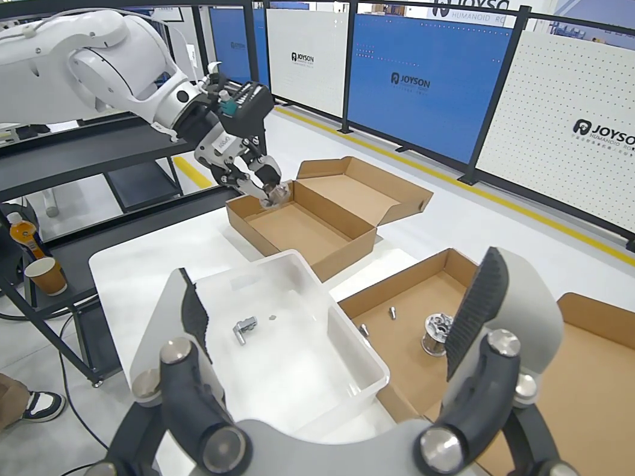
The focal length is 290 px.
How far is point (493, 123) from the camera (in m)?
1.871
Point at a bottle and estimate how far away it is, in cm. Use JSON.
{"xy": [27, 231], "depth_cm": 72.4}
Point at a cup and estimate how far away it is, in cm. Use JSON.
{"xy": [46, 272], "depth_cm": 71.7}
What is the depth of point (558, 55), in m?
1.497
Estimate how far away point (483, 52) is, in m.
1.750
